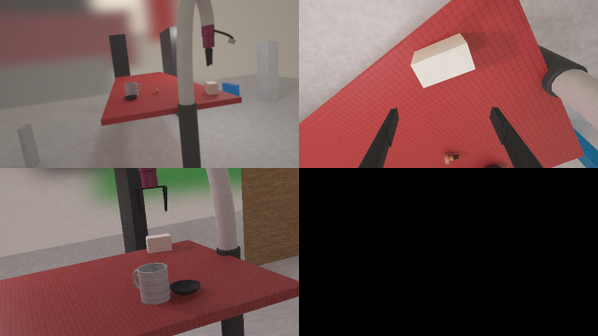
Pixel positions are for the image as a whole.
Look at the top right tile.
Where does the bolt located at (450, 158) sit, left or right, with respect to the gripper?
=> right
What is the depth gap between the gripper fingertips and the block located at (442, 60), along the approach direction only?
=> 10.1 centimeters
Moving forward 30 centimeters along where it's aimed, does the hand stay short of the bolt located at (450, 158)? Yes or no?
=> no
